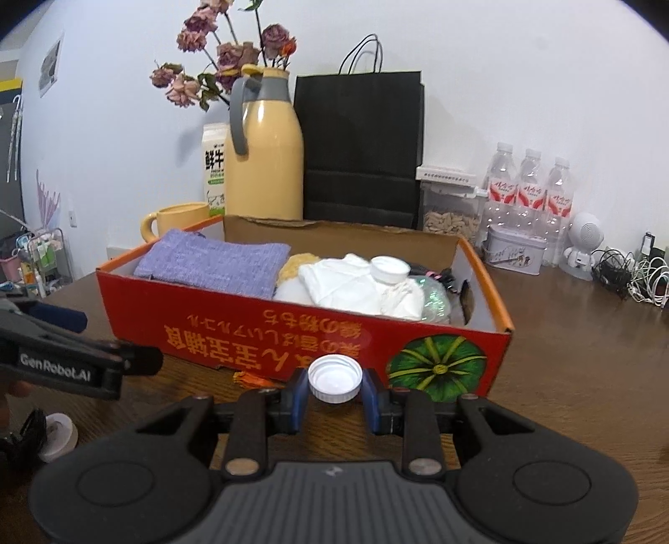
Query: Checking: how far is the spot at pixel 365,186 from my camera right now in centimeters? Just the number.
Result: 53.2
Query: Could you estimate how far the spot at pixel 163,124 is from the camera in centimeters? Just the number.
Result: 74.1
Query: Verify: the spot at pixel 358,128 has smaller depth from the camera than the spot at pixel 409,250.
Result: No
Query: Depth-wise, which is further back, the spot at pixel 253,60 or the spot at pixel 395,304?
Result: spot at pixel 253,60
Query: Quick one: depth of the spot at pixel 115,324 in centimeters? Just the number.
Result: 23.8
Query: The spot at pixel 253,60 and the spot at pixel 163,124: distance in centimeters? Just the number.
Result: 50.3
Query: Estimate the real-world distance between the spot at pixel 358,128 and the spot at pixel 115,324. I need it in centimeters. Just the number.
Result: 48.9
